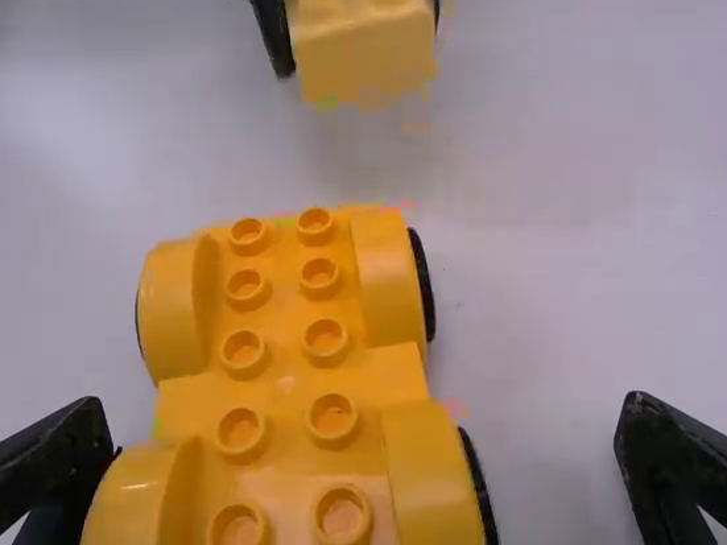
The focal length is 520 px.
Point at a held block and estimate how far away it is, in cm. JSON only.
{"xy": [362, 33], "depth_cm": 11.8}
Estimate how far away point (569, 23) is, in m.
0.23
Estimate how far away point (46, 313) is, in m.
0.14
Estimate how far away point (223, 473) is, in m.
0.09
